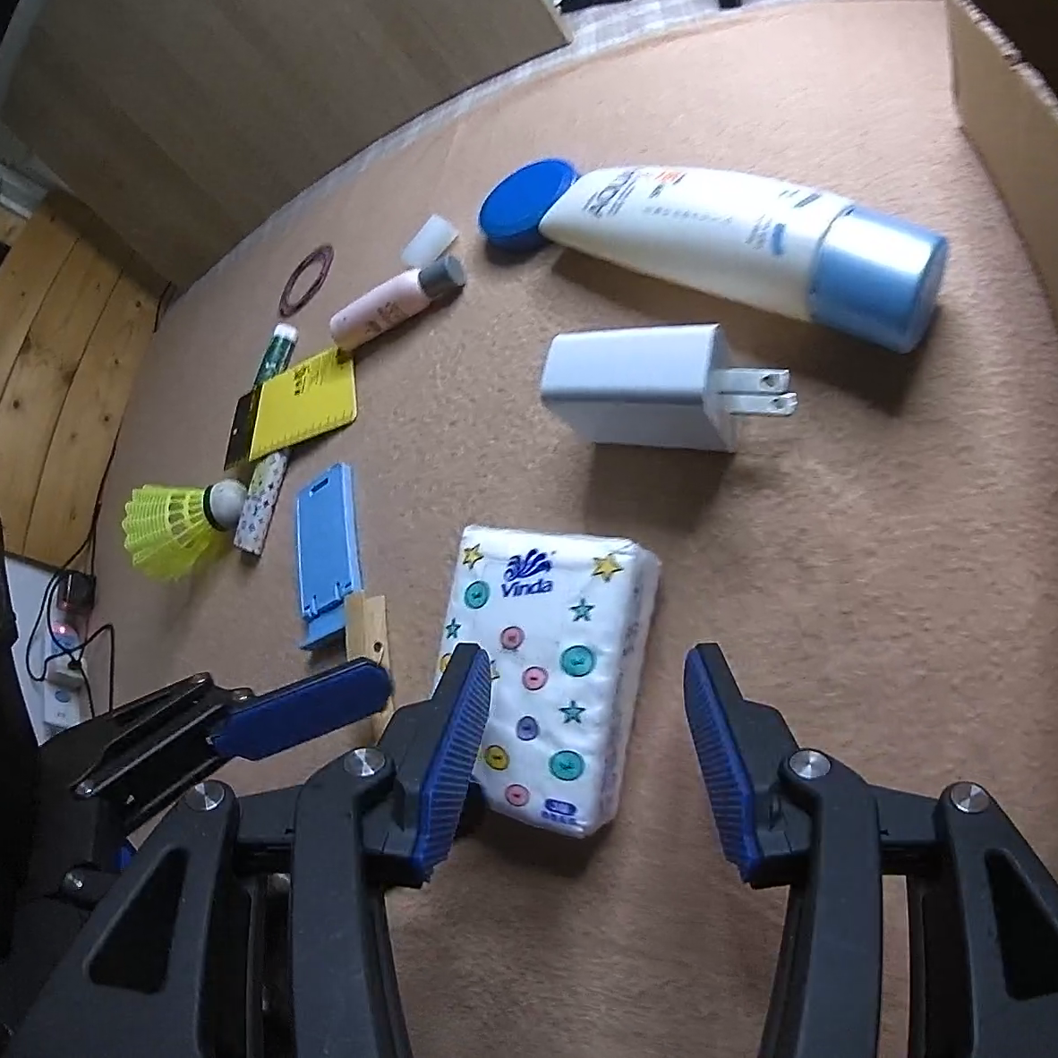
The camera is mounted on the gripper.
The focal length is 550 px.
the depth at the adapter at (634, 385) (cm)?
13.1
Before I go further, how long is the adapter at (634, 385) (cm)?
6.4
